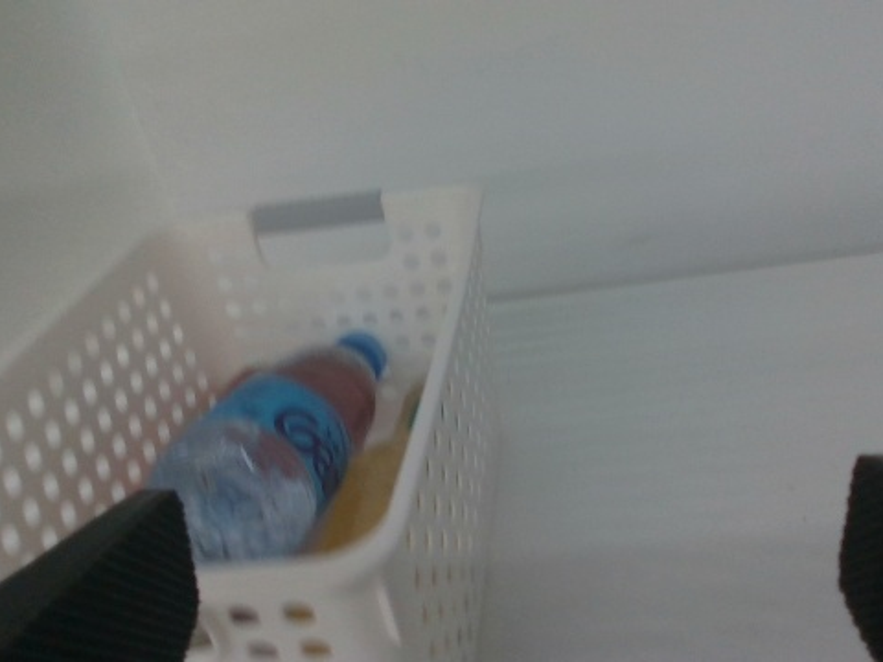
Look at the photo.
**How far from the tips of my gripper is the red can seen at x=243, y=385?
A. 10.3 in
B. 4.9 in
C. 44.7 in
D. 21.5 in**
A.

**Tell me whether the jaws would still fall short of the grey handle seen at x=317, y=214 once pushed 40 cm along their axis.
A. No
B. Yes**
A.

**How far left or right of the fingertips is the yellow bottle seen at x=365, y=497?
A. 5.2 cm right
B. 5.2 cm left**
B.

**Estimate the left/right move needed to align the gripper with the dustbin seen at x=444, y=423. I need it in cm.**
1.7 cm left

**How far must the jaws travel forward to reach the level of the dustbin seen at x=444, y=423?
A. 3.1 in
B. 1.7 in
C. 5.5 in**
C.

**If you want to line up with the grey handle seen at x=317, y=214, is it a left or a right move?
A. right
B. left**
B.

